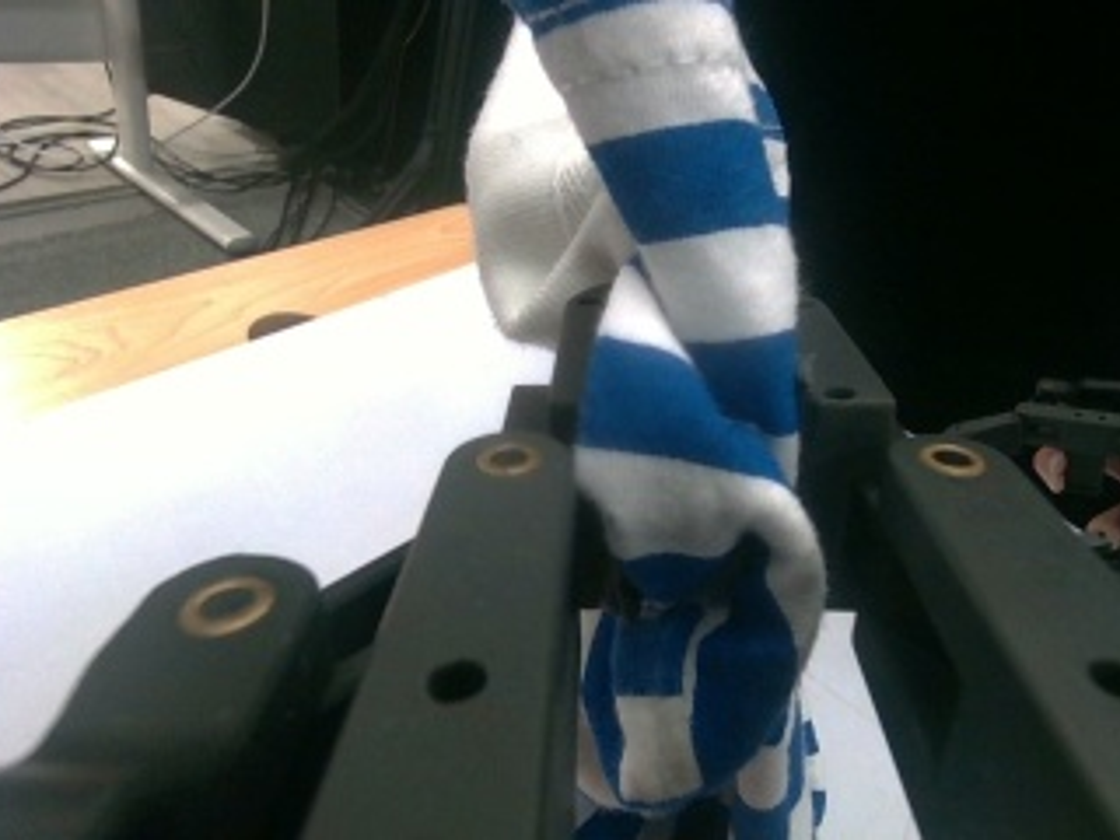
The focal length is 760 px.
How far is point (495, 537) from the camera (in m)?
0.069
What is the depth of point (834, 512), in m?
0.093
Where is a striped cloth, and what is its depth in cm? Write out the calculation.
Location: (694, 726)
Opposite edges: (581, 424), (797, 407)
Span in pixels = √((797 - 581)² + (424 - 407)²) = 217 px
Actual span ≈ 2.3 cm
Distance = focal length · actual span / span in pixels = 760 · 2.3 / 217 = 8.1 cm
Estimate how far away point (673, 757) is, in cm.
8.6
